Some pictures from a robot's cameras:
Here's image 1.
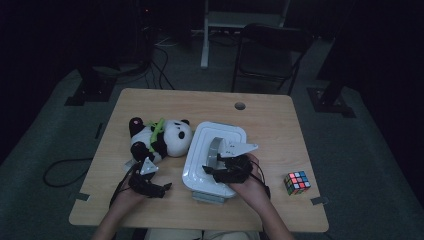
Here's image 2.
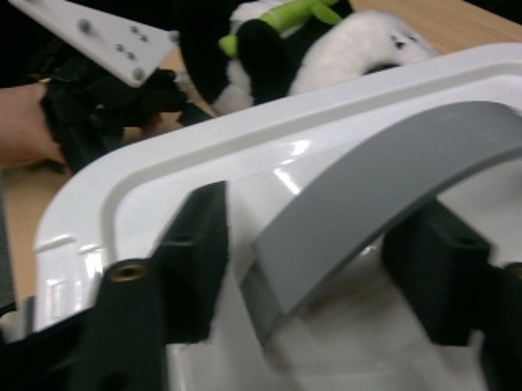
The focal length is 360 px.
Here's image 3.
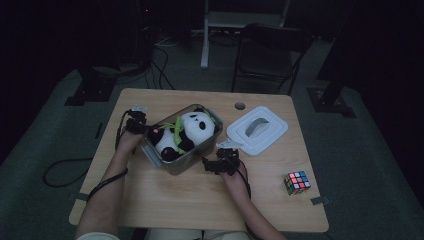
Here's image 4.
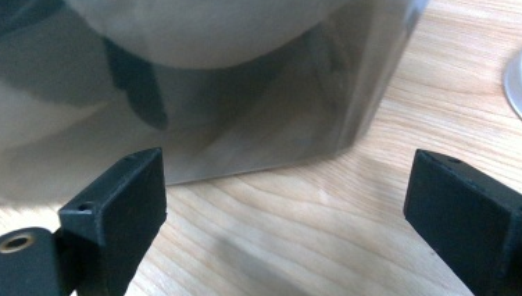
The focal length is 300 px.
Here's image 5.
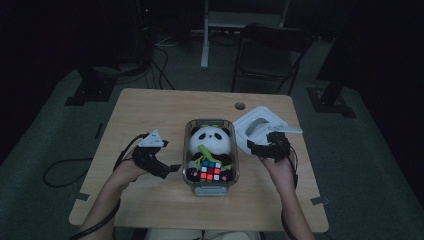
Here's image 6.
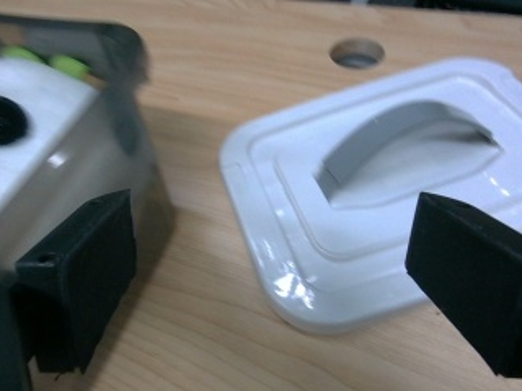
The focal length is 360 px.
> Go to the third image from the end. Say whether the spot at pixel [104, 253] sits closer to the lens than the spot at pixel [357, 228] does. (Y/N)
Y
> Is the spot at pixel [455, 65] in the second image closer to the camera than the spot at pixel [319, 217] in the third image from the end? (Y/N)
N
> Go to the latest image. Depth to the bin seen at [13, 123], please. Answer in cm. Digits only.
14.1
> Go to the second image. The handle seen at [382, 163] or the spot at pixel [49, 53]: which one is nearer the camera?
handle seen at [382, 163]
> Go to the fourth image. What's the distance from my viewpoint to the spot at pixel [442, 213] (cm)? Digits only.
7.9
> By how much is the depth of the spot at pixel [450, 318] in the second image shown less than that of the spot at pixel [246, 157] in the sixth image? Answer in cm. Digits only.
19.5
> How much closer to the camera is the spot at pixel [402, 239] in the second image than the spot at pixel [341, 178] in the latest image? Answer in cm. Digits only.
14.3
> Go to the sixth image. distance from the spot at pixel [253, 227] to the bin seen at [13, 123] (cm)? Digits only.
14.3
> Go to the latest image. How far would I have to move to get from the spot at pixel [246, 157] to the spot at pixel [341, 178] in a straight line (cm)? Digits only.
7.4
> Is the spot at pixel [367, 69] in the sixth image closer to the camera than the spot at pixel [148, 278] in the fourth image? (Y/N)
N
